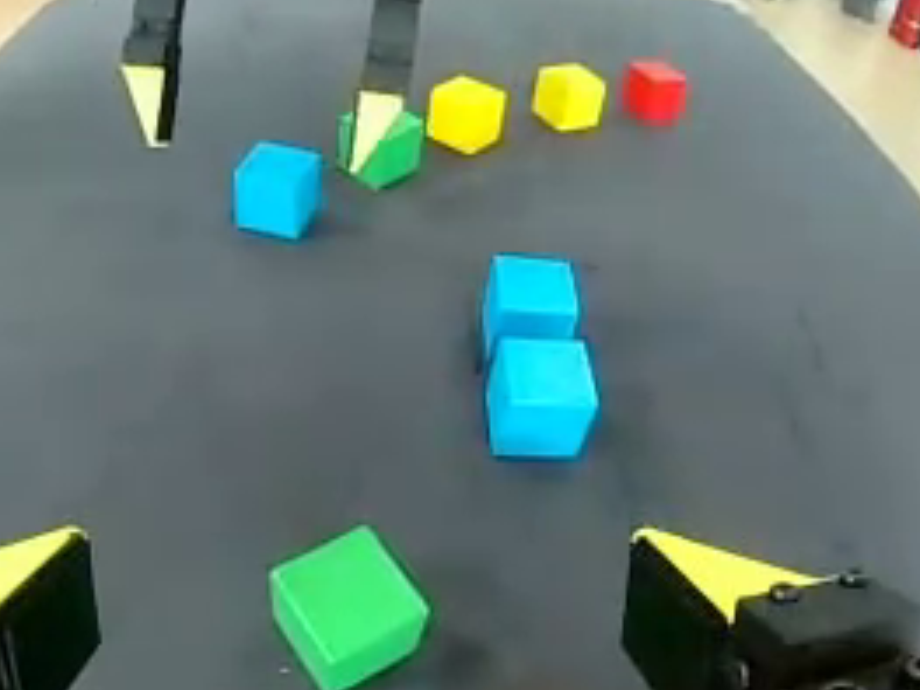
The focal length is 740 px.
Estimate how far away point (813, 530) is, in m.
0.224
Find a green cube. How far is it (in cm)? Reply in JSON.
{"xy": [344, 604], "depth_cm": 16.9}
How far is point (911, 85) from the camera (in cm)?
292.5
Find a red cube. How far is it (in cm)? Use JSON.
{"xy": [655, 89], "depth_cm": 44.3}
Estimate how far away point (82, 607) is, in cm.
9.8
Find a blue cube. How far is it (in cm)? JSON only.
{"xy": [540, 376], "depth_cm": 23.7}
